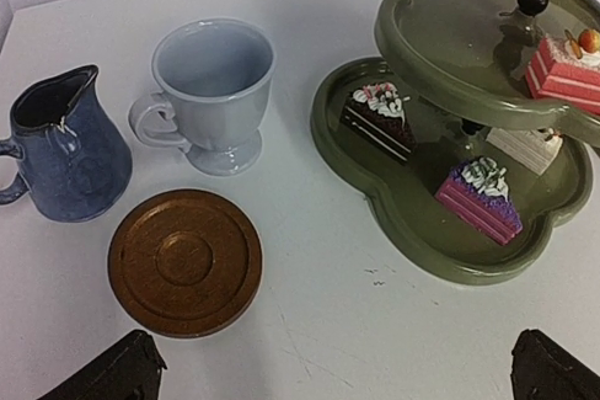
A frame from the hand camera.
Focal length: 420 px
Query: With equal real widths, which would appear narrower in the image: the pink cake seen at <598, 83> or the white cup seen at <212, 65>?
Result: the white cup
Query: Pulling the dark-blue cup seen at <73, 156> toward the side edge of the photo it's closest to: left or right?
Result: left
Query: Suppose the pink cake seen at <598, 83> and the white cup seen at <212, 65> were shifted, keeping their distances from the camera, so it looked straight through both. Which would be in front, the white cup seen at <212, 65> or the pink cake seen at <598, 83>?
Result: the pink cake
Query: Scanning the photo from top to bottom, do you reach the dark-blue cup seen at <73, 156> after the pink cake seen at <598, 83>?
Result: yes
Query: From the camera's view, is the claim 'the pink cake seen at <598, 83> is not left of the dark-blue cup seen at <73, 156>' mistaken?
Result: no
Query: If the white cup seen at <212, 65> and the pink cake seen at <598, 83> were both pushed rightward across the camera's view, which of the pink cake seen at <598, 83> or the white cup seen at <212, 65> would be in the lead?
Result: the pink cake
